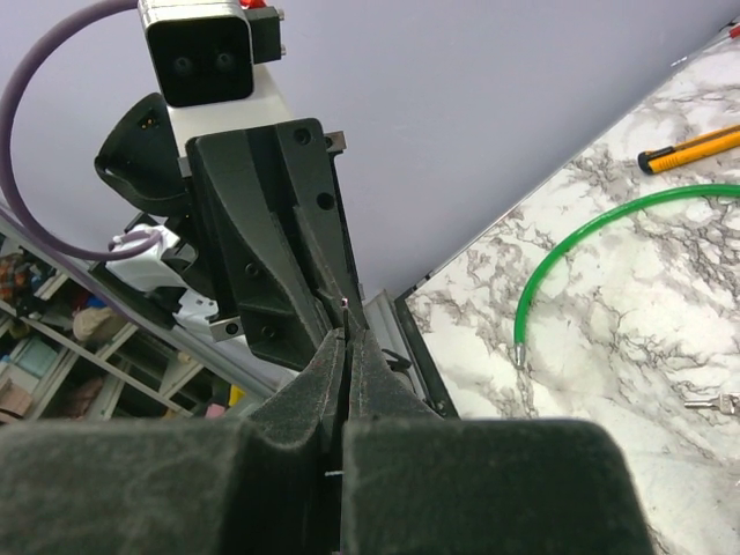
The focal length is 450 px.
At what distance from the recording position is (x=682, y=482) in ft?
1.143

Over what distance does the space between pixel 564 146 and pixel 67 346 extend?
241.2 cm

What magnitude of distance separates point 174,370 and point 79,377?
1.735ft

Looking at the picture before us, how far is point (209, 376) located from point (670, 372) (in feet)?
8.194

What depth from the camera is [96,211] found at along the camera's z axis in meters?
0.660

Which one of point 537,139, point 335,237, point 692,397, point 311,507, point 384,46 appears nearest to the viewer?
point 311,507

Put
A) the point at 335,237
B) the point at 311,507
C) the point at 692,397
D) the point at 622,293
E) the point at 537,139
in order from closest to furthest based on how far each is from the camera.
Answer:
the point at 311,507, the point at 335,237, the point at 692,397, the point at 622,293, the point at 537,139

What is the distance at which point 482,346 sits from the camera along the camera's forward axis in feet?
1.924

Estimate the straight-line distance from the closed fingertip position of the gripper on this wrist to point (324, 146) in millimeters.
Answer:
98

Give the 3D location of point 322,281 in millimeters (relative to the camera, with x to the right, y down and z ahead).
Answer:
(-20, 0, 175)

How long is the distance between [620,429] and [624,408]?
21mm

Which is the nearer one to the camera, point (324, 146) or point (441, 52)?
point (324, 146)

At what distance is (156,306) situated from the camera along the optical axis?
0.537 metres

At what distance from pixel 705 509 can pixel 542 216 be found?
0.431 meters

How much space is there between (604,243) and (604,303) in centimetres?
9.4

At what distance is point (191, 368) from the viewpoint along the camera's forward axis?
2457mm

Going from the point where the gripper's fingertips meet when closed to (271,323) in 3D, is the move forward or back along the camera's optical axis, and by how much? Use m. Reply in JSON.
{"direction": "forward", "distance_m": 0.057}

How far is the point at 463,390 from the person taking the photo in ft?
1.837

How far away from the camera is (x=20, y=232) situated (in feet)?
2.075

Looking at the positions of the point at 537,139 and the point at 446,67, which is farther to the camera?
the point at 537,139

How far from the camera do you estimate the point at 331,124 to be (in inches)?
26.82

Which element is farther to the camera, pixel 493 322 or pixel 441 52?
pixel 441 52

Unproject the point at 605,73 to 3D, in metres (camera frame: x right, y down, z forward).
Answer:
(0.368, -0.330, 0.713)

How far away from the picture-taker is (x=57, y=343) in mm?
2392

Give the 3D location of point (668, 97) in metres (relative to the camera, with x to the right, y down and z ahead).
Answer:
(0.429, -0.266, 0.650)

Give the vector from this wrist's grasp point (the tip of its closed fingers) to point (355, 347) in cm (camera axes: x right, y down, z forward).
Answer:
(0.1, -0.1, -2.5)

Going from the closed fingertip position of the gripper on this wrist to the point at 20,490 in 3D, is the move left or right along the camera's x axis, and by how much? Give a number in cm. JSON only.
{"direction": "left", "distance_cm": 1.9}
